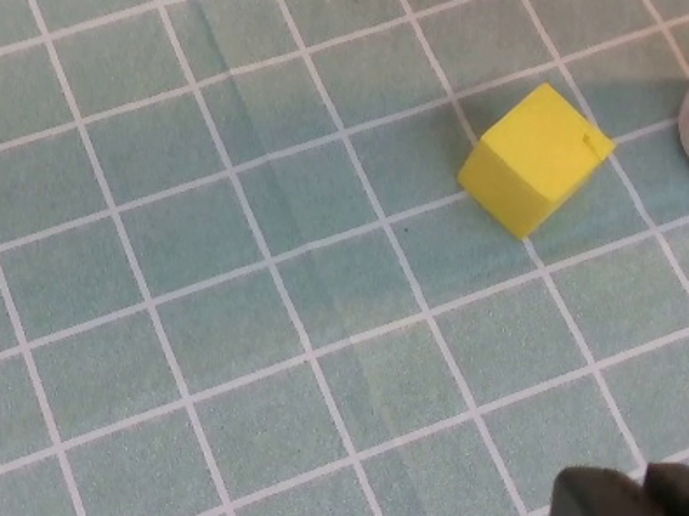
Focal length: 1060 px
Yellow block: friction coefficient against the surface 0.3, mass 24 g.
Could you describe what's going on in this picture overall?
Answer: A yellow block sits on a blue-green surface covered with pale grid lines. Dark tips, probably the gripper's, poke in at the bottom right corner, and a bit of a pale object shows at the right edge.
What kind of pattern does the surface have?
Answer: It has a grid of pale lines crossing to form squares.
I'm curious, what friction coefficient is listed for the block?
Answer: It's listed as 0.3.
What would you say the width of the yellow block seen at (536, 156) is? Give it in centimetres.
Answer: About 4.8 centimetres
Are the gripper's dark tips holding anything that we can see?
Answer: No, nothing can be seen held by the dark tips.
